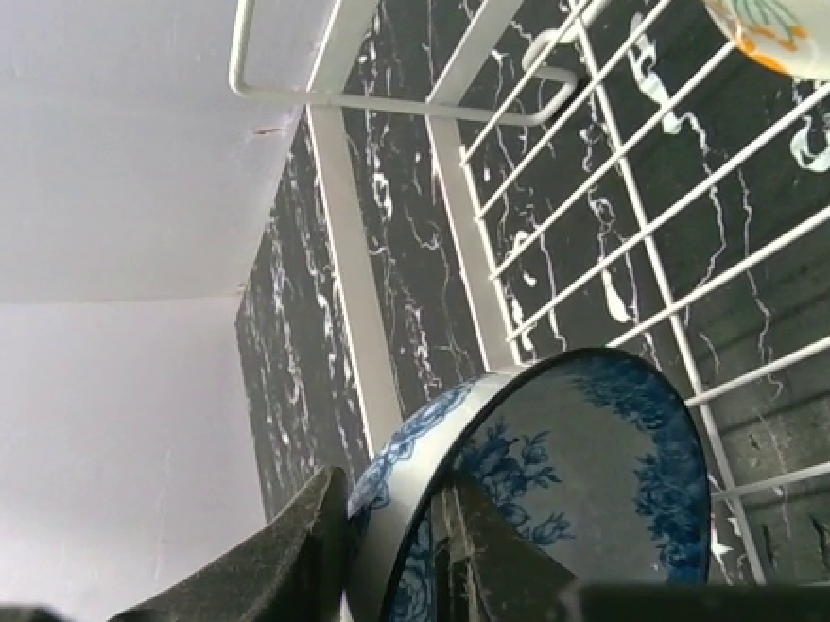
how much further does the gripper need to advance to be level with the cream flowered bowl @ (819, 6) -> 5.0 cm more.
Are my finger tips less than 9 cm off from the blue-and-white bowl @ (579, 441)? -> yes
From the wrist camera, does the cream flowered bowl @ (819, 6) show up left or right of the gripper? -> Right, I think.
